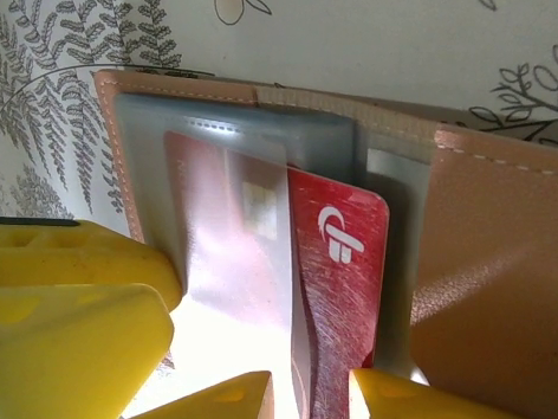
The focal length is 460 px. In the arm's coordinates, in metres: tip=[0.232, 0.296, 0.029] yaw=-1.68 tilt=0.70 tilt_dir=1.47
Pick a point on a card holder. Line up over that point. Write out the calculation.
Card holder: at (534, 295)
Where the gripper would land: (330, 376)
Error right in the image ≈ 0.034 m
Error up in the image ≈ 0.035 m
Image right, in the arm's axes = (cos(yaw), sin(yaw)) = (cos(-1.68), sin(-1.68)) = (-0.109, -0.994)
Image up, in the arm's axes = (-sin(yaw), cos(yaw)) = (0.994, -0.109)
Move = error right × image right + error up × image up = 0.034 × (-0.109, -0.994) + 0.035 × (0.994, -0.109) = (0.031, -0.038) m
New position = tip + move = (0.232, 0.296) + (0.031, -0.038) = (0.263, 0.258) m
Length of the move = √(0.031² + (-0.038)²) = 0.049 m
Already lined up (within 0.02 m)? 0.049 ≥ 0.02, so no
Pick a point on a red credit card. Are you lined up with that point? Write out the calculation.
Red credit card: at (341, 220)
Where the gripper would land: (330, 376)
Error right in the image ≈ 0.003 m
Error up in the image ≈ 0.038 m
Image right, in the arm's axes = (cos(yaw), sin(yaw)) = (cos(-1.68), sin(-1.68)) = (-0.109, -0.994)
Image up, in the arm's axes = (-sin(yaw), cos(yaw)) = (0.994, -0.109)
Move = error right × image right + error up × image up = 0.003 × (-0.109, -0.994) + 0.038 × (0.994, -0.109) = (0.037, -0.007) m
New position = tip + move = (0.232, 0.296) + (0.037, -0.007) = (0.269, 0.289) m
Length of the move = √(0.037² + (-0.007)²) = 0.038 m
Lined up (within 0.02 m)? 0.038 ≥ 0.02, so no
